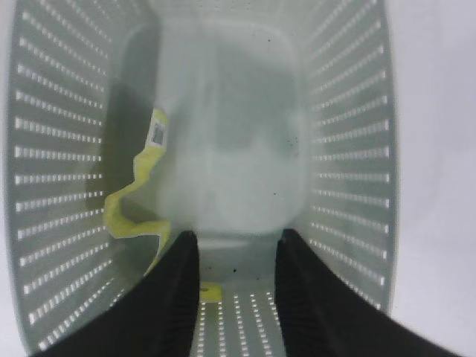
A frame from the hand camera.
The forward distance from the fingertips along the gripper's axis to the waste paper at (116,215) is 8.6 centimetres.
In this image, the waste paper at (116,215) sits on the gripper's left.
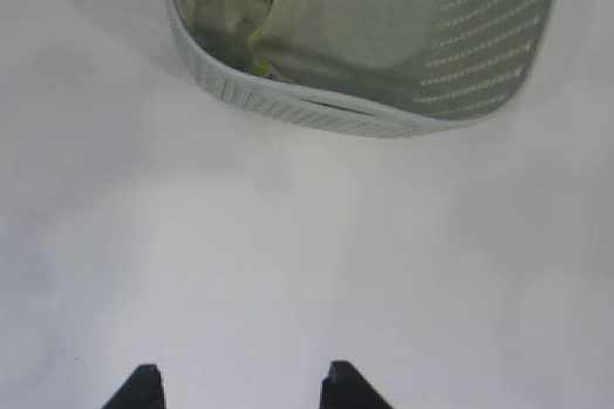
The forward distance from the fingertips along the gripper's axis to the basket at (361,69) is 23.1 centimetres.
In this image, the basket at (361,69) sits on the gripper's right.
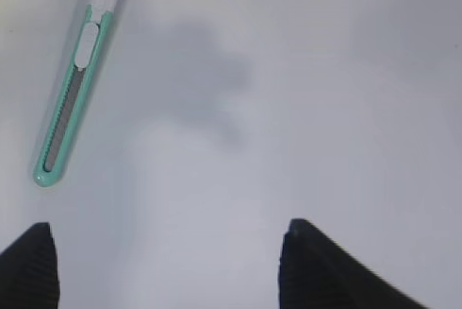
The forward distance from the fingertips along the gripper's axis to the teal knife is 17.2 centimetres.
In this image, the teal knife sits on the gripper's left.
